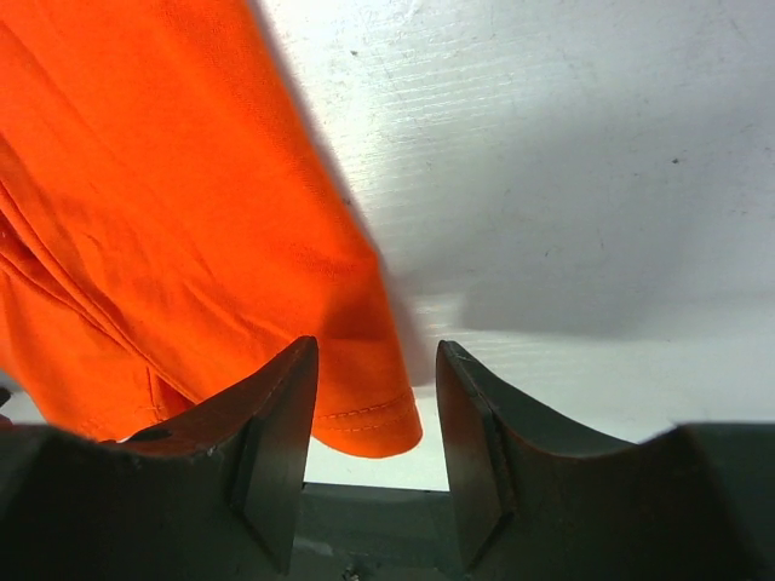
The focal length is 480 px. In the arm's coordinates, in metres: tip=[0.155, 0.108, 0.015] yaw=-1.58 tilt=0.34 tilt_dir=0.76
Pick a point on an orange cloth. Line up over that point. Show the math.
Orange cloth: pixel (182, 239)
Spot straight below the gripper: (377, 343)
Gap right in the image ~ -0.068 m
Gap up in the image ~ 0.024 m
Image right, in the arm's axes = (cos(yaw), sin(yaw)) = (cos(-1.58), sin(-1.58)) = (-0.009, -1.000)
Image up, in the arm's axes = (-sin(yaw), cos(yaw)) = (1.000, -0.009)
Move = gap right * image right + gap up * image up = -0.068 * (-0.009, -1.000) + 0.024 * (1.000, -0.009) = (0.025, 0.068) m
Goal = tip + move = (0.155, 0.108) + (0.025, 0.068) = (0.180, 0.176) m
Length of the move = sqrt(0.025**2 + 0.068**2) = 0.072 m
Lined up to begin with (within 0.02 m)? 0.072 >= 0.02, so no
